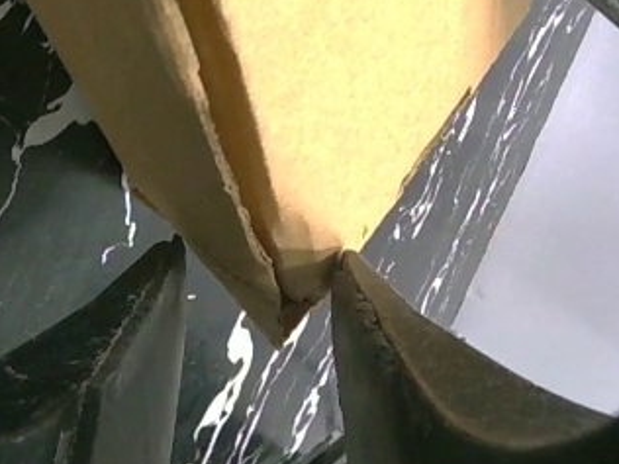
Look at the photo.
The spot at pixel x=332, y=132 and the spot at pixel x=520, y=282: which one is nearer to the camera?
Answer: the spot at pixel x=332, y=132
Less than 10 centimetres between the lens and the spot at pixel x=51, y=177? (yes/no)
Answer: no
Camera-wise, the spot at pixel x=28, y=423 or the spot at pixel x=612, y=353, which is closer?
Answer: the spot at pixel x=28, y=423
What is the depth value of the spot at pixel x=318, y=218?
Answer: around 12.9 centimetres
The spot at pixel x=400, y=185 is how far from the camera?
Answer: around 15.6 centimetres
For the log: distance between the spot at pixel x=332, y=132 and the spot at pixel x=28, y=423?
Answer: around 6.8 centimetres
